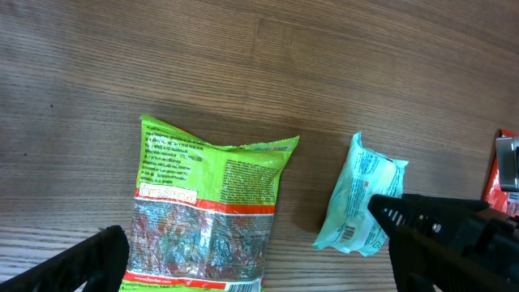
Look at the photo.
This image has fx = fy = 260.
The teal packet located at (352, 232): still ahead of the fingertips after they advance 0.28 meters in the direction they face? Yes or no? no
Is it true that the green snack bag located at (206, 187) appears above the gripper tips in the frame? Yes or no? Yes.
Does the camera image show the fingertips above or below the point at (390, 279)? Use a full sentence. In the camera image, the fingertips are above the point at (390, 279).
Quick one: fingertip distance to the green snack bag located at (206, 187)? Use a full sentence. From the end effector fingertips to the green snack bag it is 0.142 meters.
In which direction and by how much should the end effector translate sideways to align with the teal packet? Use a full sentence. The lateral move that lines the hand up with the teal packet is 0.090 meters right.
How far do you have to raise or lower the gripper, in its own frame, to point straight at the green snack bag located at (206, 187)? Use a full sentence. In the gripper frame, the vertical correction needed to align with the green snack bag located at (206, 187) is 0.061 meters down.
